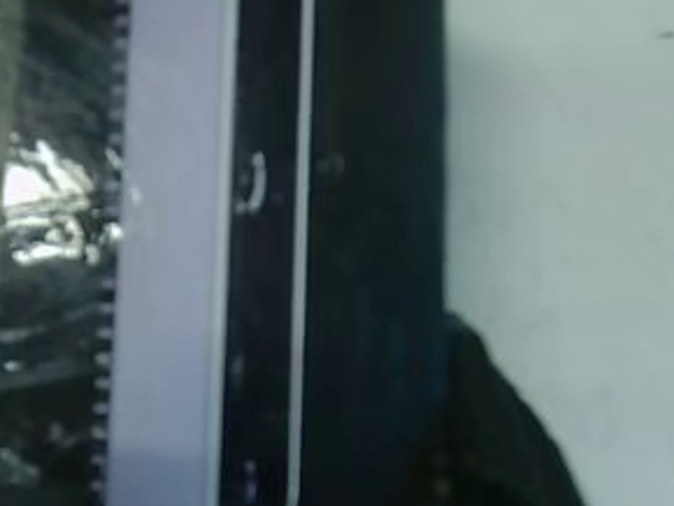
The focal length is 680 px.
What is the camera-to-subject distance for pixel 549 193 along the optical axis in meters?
0.136

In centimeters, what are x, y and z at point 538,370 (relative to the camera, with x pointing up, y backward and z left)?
(-2.0, -12.3, -3.3)

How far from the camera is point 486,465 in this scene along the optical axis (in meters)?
0.081

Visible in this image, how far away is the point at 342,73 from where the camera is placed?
0.090 meters

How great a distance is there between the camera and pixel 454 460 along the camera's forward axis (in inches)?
3.27

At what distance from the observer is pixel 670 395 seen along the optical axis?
127mm

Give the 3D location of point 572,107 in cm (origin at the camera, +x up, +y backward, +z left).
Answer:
(2.5, -14.3, -4.1)

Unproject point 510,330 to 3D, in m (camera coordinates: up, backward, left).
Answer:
(-0.014, -0.125, -0.029)

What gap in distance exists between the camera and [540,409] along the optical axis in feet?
0.397

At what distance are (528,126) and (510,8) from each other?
0.025 m

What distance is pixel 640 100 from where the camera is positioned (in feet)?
0.481

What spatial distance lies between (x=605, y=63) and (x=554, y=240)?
0.123ft

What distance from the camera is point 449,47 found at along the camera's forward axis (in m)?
0.142

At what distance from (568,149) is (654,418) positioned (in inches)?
1.96

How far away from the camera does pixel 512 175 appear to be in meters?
0.135
